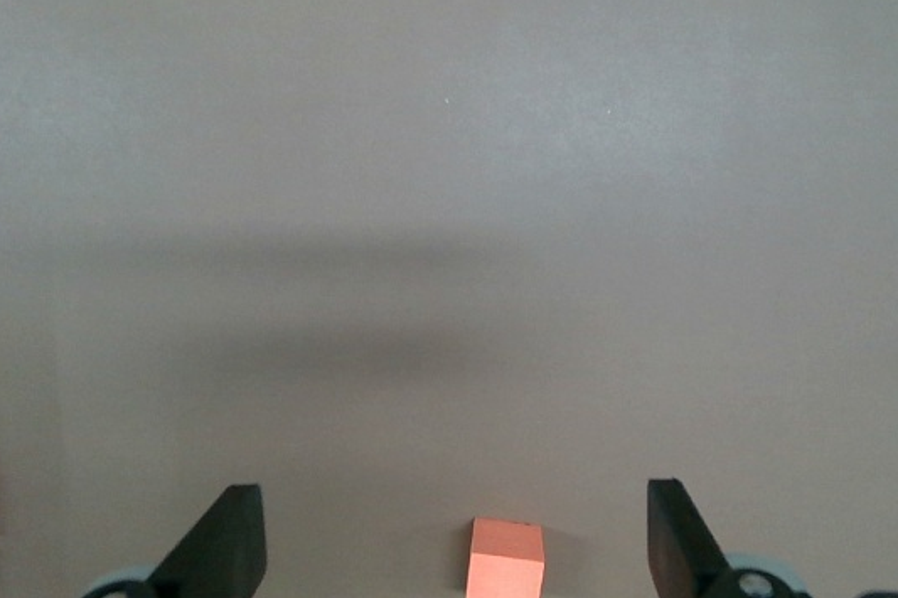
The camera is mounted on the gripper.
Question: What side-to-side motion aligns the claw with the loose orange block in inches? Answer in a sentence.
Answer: The side-to-side move that centers the gripper on the loose orange block is 0.7 inches to the right.

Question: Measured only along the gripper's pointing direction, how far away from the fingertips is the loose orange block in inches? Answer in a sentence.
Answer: The fingertips would come level with the loose orange block after a forward move of 13.9 inches.

